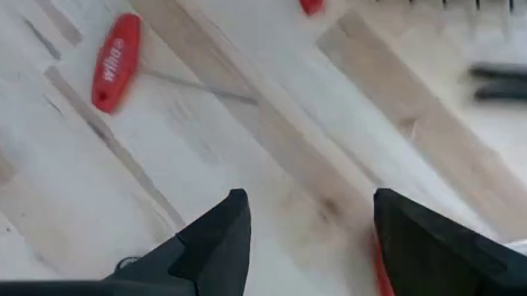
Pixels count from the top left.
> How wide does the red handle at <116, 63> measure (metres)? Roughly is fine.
0.03
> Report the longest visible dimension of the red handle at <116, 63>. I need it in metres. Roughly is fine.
0.08
